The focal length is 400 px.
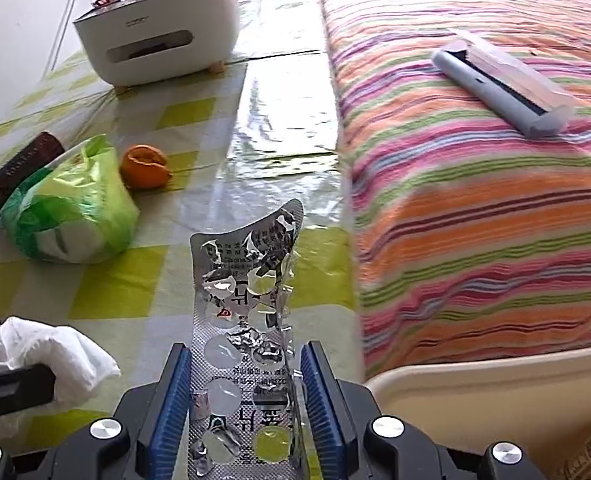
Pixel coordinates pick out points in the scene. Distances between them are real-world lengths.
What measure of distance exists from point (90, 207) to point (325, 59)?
345 mm

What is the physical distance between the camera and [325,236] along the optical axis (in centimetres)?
23.4

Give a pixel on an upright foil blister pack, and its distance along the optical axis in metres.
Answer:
[247, 331], 0.124 metres

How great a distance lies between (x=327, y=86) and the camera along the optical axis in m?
0.389

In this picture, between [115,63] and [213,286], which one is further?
[115,63]

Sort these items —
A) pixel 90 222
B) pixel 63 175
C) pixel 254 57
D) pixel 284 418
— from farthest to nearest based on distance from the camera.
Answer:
pixel 254 57, pixel 63 175, pixel 90 222, pixel 284 418

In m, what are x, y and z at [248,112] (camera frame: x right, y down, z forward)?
(-0.042, -0.120, 0.365)

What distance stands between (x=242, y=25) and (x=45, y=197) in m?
0.542

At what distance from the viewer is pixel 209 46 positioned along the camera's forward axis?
0.428 metres

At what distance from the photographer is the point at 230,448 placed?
10.8cm

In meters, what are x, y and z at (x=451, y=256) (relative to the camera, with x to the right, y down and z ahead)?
(0.103, 0.010, 0.252)

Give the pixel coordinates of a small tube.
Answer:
[588,452]

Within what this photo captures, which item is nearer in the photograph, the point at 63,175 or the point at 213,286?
the point at 213,286

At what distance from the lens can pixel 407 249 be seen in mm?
253

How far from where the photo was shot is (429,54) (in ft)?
1.324

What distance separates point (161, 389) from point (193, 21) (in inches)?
16.83

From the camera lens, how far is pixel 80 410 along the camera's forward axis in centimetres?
16.5

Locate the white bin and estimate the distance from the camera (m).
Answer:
(574,383), 0.152 m

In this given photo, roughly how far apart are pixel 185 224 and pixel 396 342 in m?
0.167

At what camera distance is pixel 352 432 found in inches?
3.05
